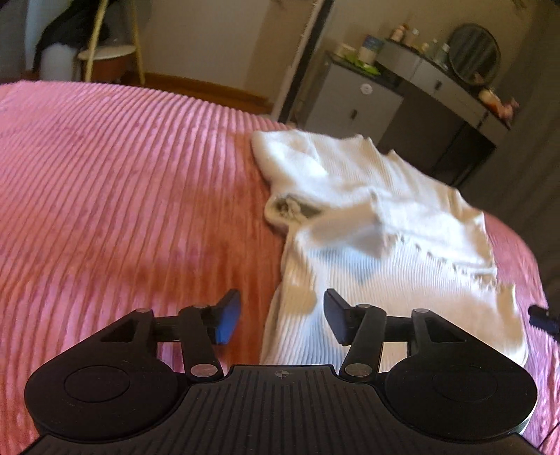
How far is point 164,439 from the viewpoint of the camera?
38mm

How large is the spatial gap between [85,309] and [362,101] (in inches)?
51.80

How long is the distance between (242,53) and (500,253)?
66.01 inches

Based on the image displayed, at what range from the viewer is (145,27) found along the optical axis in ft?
3.83

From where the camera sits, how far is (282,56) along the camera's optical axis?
4.524 feet

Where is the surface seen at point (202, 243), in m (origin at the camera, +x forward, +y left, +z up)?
(0.217, 0.068, -0.011)

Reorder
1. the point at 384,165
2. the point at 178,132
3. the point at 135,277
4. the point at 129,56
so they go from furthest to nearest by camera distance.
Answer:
the point at 129,56 > the point at 384,165 > the point at 178,132 > the point at 135,277

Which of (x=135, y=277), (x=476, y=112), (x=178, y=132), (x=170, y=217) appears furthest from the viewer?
(x=476, y=112)

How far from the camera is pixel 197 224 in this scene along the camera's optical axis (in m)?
0.23

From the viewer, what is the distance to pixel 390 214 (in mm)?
319

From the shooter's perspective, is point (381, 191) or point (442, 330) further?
point (381, 191)

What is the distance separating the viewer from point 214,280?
198 mm

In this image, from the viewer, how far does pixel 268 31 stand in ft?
4.13

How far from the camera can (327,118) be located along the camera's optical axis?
122.4cm

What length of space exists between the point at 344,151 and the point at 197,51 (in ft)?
5.08

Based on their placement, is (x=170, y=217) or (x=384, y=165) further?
(x=384, y=165)

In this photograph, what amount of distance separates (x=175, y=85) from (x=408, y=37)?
5.016ft

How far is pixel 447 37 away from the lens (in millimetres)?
1020

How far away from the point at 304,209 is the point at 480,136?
5.946 feet

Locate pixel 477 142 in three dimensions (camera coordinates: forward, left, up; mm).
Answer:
(1342, -1335, 595)

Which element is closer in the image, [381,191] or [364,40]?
[381,191]

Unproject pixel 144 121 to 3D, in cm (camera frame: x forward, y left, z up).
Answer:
(30.8, 19.2, 15.2)

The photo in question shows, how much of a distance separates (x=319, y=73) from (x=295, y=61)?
146 mm
